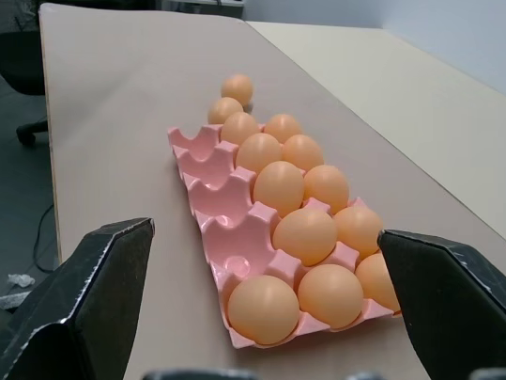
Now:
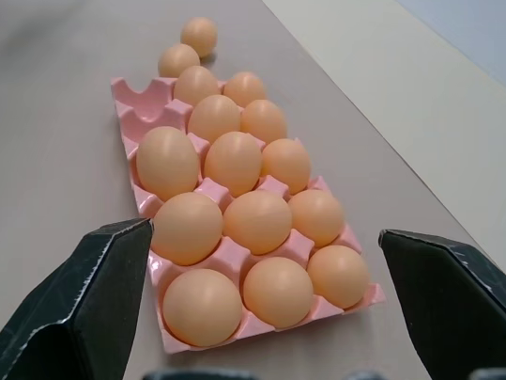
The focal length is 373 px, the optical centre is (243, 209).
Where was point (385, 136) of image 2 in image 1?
[418, 161]
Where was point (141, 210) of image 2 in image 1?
[203, 230]
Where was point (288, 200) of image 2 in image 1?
[331, 215]
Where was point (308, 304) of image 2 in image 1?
[359, 305]
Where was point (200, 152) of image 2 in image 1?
[249, 182]
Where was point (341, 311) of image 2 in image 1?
[391, 312]
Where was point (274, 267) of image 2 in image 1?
[325, 271]
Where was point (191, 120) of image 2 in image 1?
[239, 156]
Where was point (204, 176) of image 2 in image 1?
[253, 201]
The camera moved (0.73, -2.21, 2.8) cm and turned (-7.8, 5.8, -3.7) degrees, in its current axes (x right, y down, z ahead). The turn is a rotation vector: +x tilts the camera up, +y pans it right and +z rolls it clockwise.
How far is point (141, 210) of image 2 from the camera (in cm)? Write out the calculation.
Match in image 1: (203, 230)
Lens distortion: small
Corrected for the turn = (203, 230) rotated by (7.8, -5.8, 3.7) degrees = (164, 175)
Disparity in y = 175 − 210 = -35 px
Pixels from centre = 175 − 209 = -34 px
Depth = (focal length × move down − pixels from centre × move ahead) ÷ disparity = (373 × (-2.21) − (-34) × 2.8) ÷ (-35) = (-824.33 − (-95.2)) ÷ (-35) = -729.13 ÷ (-35) = 20.8 cm
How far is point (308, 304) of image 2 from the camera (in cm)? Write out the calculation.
Match in image 1: (359, 305)
Lens distortion: small
Corrected for the turn = (359, 305) rotated by (7.8, -5.8, 3.7) degrees = (312, 256)
Disparity in y = 256 − 304 = -48 px
Pixels from centre = 256 − 209 = 47 px
Depth = (focal length × move down − pixels from centre × move ahead) ÷ disparity = (373 × (-2.21) − 47 × 2.8) ÷ (-48) = (-824.33 − 131.6) ÷ (-48) = -955.93 ÷ (-48) = 19.9 cm
